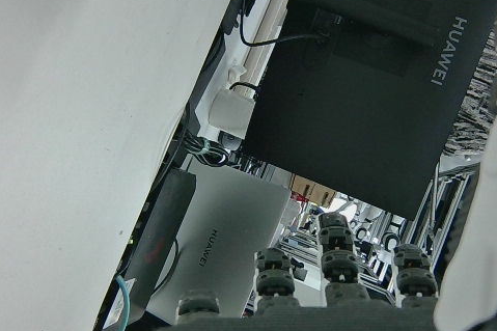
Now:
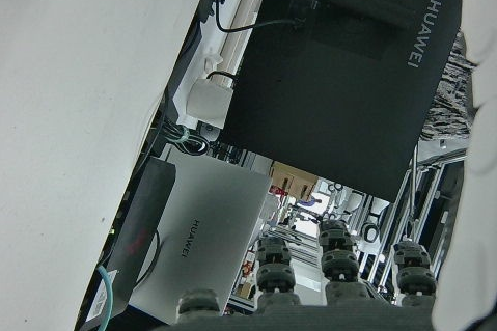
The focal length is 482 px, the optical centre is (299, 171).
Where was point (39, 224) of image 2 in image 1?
[58, 239]
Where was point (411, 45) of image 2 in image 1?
[435, 62]
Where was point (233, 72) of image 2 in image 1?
[256, 83]
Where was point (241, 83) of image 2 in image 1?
[263, 95]
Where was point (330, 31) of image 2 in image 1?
[353, 46]
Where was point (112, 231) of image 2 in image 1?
[131, 242]
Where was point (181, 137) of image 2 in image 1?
[201, 149]
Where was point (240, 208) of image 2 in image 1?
[258, 219]
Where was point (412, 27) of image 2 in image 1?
[436, 44]
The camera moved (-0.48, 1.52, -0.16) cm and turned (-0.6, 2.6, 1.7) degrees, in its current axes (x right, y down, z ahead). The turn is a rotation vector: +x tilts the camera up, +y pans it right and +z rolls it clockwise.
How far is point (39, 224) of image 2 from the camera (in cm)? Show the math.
Same point in image 1: (58, 239)
Lens distortion: small
Corrected for the turn = (58, 239) rotated by (0.6, -2.6, -1.7) degrees = (33, 243)
Parallax in y = 243 - 224 = 19 px
Pixels from centre = 243 - 171 = 72 px
Depth = (focal length × move down - pixels from centre × move ahead) / parallax = (482 × 1.52 - 72 × (-0.16)) / 19 = (732.64 - (-11.52)) / 19 = 744.16 / 19 = 39.2 cm
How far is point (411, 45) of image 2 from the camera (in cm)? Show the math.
Same point in image 1: (435, 62)
Lens distortion: small
Corrected for the turn = (435, 62) rotated by (0.6, -2.6, -1.7) degrees = (409, 54)
Parallax in y = 54 - 45 = 9 px, too small to triangulate
Depth by eye ≈ 75.1 cm
